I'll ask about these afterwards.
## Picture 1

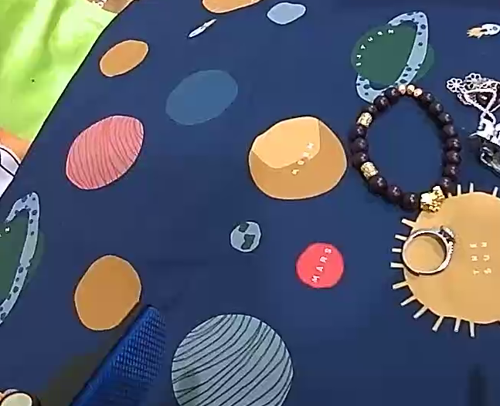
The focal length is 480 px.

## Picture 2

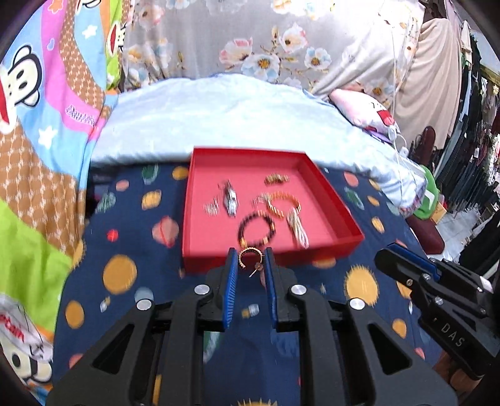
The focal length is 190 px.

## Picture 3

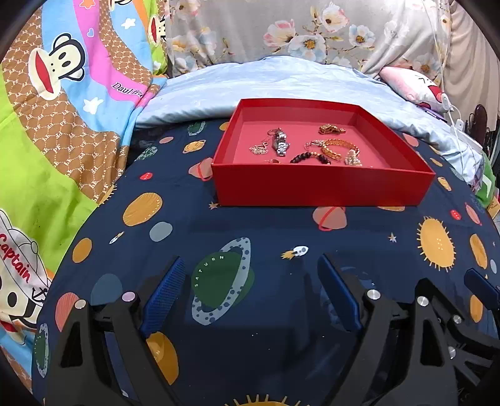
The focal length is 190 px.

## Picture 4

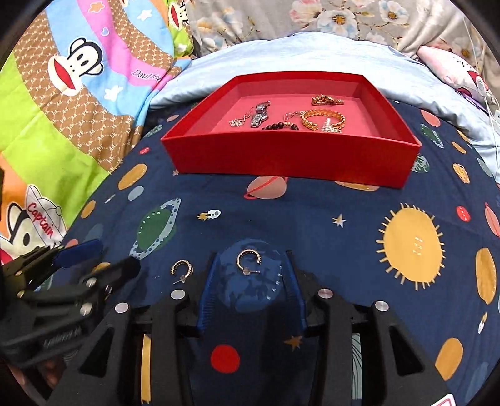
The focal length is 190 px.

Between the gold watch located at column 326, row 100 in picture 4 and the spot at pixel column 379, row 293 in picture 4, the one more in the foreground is the spot at pixel column 379, row 293 in picture 4.
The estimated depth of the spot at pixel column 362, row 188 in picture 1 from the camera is 8.2 inches.
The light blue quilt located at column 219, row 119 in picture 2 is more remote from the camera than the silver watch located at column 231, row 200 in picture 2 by 7.7 inches.
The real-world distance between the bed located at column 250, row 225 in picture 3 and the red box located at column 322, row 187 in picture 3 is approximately 2.9 inches.
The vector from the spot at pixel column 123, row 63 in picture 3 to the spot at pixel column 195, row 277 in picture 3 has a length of 27.5 inches.
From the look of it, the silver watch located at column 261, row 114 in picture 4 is 9.9 inches from the camera.
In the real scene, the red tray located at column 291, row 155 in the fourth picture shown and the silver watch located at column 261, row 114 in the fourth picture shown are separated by 5.4 inches, point to point.
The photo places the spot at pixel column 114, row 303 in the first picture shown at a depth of 7.9 inches.
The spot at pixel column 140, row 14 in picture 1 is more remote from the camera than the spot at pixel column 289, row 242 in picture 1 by 4.8 inches.
